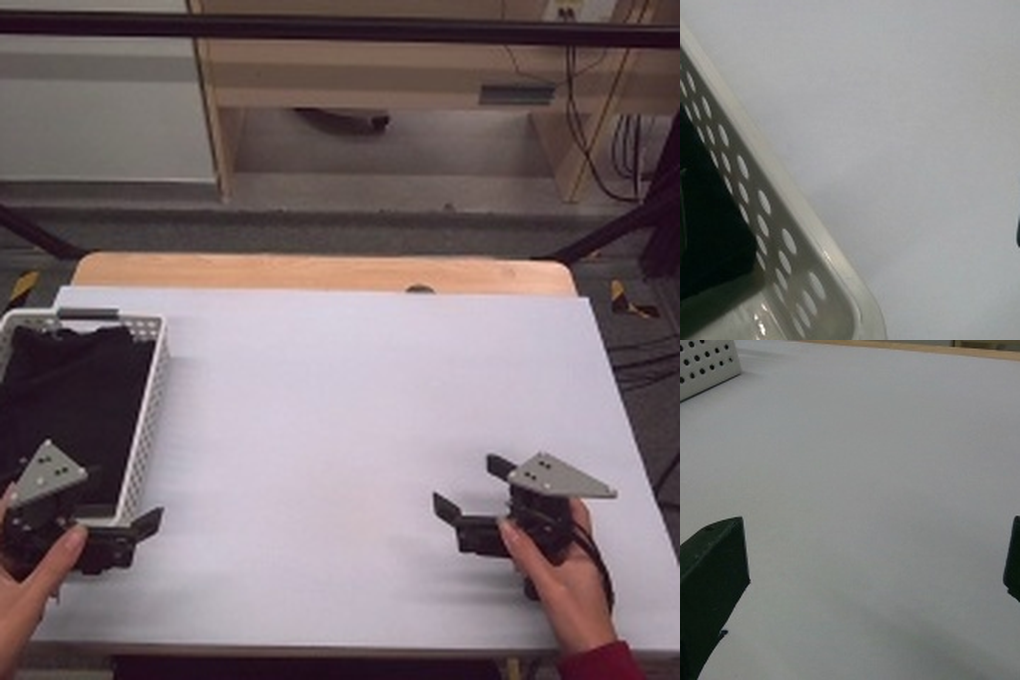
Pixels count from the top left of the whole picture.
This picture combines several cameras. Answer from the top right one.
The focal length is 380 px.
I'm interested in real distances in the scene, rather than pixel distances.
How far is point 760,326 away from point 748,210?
5.6cm

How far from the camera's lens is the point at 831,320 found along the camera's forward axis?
0.107 metres

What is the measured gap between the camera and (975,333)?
0.176 metres

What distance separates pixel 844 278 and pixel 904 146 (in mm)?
146

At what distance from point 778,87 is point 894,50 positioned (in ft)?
0.308

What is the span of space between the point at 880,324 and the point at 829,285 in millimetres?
17

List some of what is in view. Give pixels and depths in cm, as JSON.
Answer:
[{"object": "basket", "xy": [789, 236], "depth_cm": 11.0}]

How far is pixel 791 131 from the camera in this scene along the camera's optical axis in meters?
0.222

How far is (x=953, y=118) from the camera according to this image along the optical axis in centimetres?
24.8

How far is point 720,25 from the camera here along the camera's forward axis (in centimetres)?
26.6

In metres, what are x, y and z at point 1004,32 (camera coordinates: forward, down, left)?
(0.312, -0.111, -0.124)

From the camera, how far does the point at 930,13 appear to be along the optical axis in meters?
0.313

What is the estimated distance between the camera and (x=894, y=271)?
185mm

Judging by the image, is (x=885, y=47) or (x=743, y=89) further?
(x=885, y=47)

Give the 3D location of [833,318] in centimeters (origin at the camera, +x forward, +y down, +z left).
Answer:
(10.5, 4.1, 0.5)

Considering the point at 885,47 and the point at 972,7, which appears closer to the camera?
the point at 885,47

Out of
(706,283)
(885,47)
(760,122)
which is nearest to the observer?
(706,283)

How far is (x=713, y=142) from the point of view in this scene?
0.478ft
